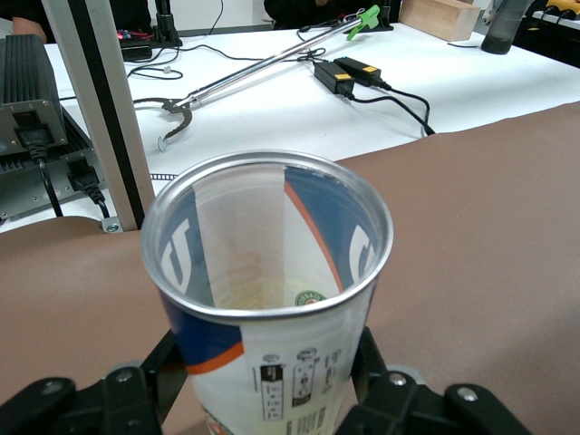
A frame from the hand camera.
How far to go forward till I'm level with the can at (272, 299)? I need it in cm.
3.1 centimetres
